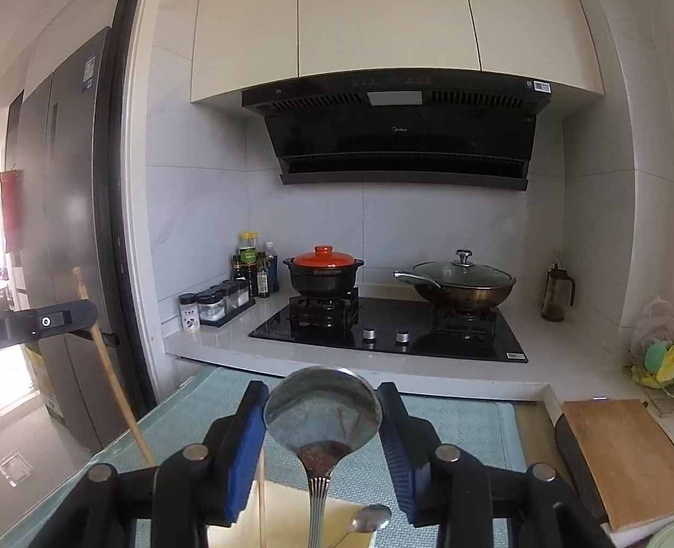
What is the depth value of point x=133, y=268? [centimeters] Roughly 76.1 centimeters from the viewpoint.
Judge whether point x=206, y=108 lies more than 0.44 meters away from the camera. yes
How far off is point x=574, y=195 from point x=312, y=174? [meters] About 0.939 meters.
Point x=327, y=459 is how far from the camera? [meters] It's roughly 0.099 meters from the lens.
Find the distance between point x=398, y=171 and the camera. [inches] Estimated at 42.1 inches.
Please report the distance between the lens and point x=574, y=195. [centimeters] That's 90.9 centimeters.
